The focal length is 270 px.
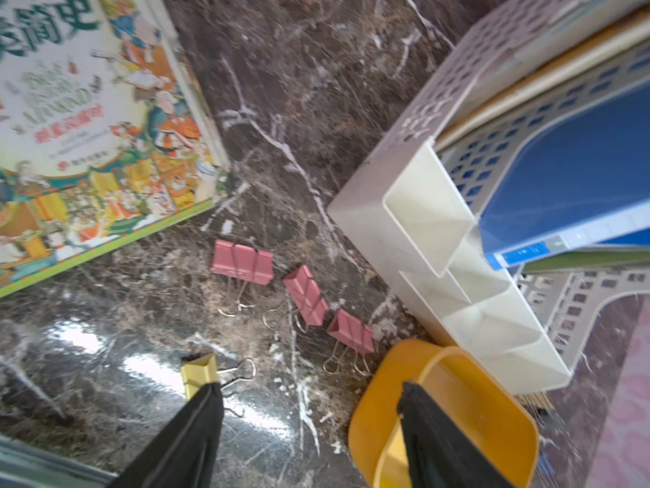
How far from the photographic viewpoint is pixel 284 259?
0.261 meters

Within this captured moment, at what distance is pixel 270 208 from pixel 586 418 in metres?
0.713

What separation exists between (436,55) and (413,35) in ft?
0.132

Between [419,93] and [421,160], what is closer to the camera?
[421,160]

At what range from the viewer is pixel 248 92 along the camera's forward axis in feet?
0.783

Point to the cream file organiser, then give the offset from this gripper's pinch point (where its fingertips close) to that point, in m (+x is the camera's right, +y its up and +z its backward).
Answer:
[428, 219], offset (0.108, 0.073, -0.186)

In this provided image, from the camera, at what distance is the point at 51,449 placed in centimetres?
18.5

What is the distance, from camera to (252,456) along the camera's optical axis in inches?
9.94

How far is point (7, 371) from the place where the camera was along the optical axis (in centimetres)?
17.3

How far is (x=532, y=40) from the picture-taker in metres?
0.198

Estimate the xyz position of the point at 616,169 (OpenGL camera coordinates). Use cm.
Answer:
(19.4, 4.6, -19.3)

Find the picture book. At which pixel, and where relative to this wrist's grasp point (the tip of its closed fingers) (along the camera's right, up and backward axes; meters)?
(57, 148), offset (-0.178, 0.111, -0.080)

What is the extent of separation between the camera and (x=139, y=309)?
0.207 m

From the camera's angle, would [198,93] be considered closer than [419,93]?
Yes

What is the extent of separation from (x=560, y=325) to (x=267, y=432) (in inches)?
15.22

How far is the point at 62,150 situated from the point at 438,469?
0.856ft

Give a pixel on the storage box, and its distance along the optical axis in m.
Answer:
(479, 405), 0.388 m

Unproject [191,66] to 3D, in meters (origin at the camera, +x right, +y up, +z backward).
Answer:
(-0.110, 0.136, -0.217)

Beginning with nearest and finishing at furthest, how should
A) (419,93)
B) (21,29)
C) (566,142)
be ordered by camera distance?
(21,29)
(566,142)
(419,93)

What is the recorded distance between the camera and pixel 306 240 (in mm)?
270
